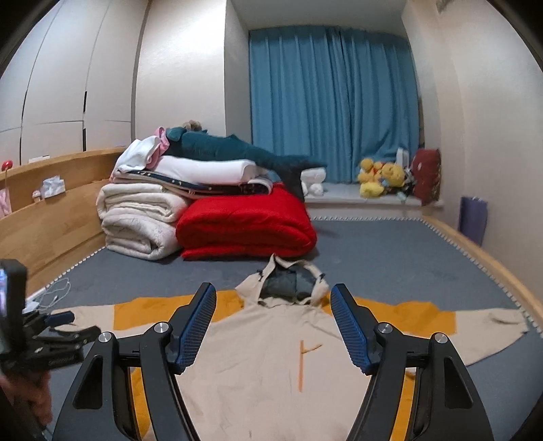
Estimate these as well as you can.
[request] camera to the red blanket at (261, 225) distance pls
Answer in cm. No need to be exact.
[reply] approx. 78 cm
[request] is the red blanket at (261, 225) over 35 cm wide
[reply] no
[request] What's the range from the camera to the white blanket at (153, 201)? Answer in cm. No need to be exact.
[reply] approx. 87 cm
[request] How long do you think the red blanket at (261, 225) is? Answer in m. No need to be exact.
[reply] approx. 0.57 m
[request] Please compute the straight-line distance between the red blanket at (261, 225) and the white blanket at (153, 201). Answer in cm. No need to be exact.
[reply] approx. 54 cm
